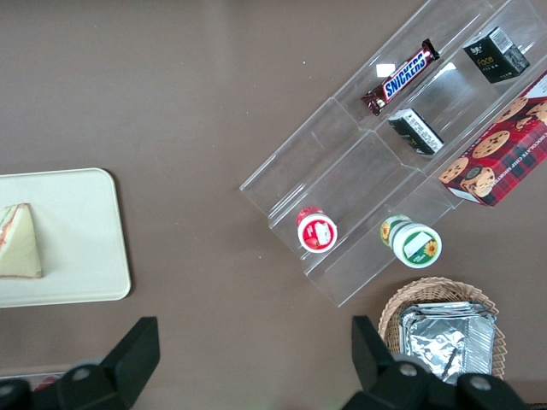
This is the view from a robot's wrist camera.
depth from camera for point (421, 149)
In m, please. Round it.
0.49 m.
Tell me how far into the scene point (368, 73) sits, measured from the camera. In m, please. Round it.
0.57 m.
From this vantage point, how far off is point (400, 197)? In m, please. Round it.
0.58 m.
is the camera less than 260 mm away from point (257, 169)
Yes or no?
No.
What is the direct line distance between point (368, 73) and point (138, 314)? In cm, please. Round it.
62 cm.
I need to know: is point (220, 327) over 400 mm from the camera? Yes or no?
Yes.
